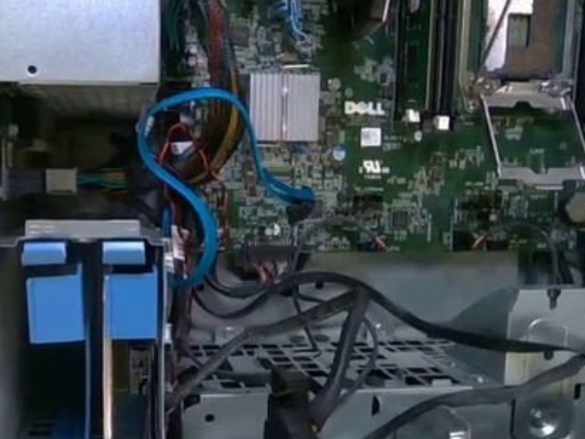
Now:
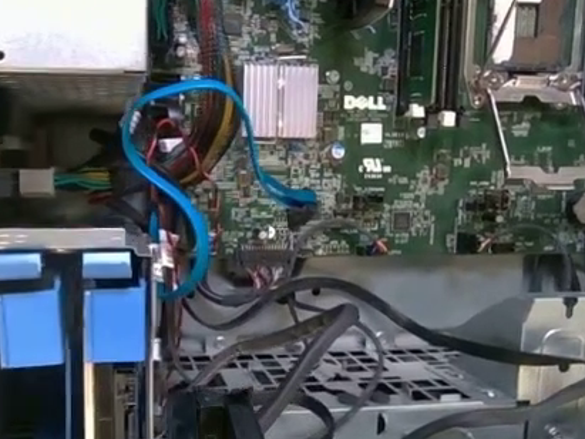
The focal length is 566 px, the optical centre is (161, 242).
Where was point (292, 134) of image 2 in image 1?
[295, 138]
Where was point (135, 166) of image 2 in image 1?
[149, 166]
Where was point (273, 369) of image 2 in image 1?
[278, 357]
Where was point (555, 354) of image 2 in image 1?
[540, 341]
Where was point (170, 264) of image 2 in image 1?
[180, 256]
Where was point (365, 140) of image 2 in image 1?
[364, 143]
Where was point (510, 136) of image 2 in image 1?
[503, 139]
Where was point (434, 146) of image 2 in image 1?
[431, 148]
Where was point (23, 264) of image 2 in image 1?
[51, 251]
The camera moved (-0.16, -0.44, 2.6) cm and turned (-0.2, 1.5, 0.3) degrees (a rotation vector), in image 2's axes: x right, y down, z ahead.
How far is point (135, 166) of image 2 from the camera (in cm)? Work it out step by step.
In image 1: (149, 166)
Lens distortion: small
Without the rotation = (149, 166) rotated by (0.2, -1.5, -0.3) degrees = (134, 164)
Parallax in y = 164 − 166 = -2 px, too small to triangulate
Depth by eye ≈ 22.7 cm
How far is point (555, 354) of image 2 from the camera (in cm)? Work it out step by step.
In image 1: (540, 341)
Lens distortion: too large to triangulate
Depth by eye ≈ 28.0 cm
